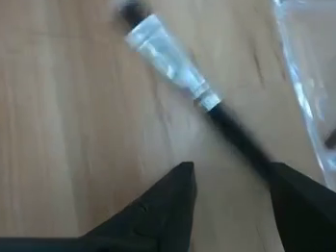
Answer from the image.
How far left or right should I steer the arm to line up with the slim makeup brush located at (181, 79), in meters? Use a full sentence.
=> The left-right offset of the slim makeup brush located at (181, 79) with respect to the end effector is 0.018 meters to the left.
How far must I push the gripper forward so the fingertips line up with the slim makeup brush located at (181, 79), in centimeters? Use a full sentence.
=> In the pointing direction, the distance still to close between the jaws and the slim makeup brush located at (181, 79) is 2.2 centimeters.
